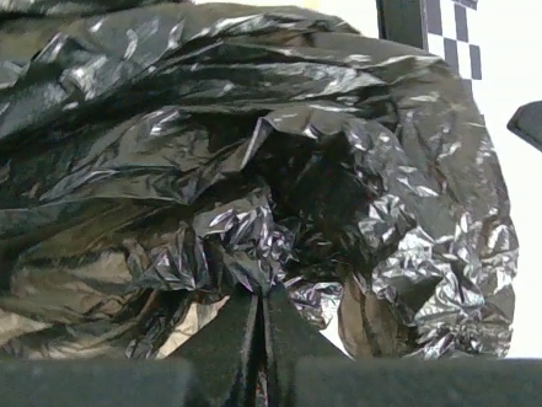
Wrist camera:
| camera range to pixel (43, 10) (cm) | 14.6 |
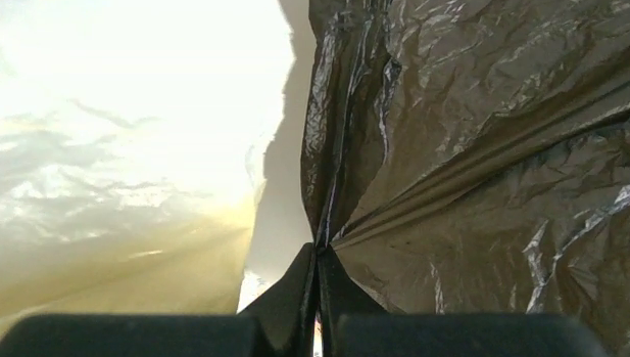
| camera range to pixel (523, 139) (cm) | 17.1 |
